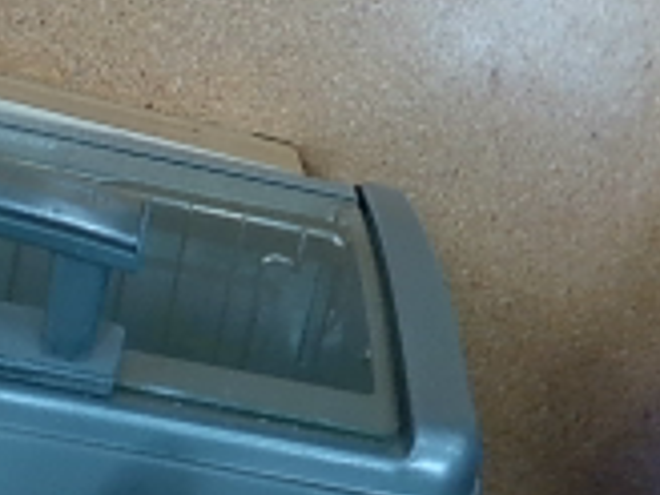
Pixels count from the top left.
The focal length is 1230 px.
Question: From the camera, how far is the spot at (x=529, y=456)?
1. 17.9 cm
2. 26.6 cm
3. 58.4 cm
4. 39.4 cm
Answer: 3

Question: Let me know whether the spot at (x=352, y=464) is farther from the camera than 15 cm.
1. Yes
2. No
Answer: 1

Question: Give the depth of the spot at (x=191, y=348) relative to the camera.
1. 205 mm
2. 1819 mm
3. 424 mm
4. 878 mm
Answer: 3

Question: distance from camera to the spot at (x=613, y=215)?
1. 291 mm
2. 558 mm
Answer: 2

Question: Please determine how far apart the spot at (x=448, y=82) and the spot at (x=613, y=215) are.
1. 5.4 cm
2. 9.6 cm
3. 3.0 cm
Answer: 2

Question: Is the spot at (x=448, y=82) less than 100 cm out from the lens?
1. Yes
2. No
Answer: 1

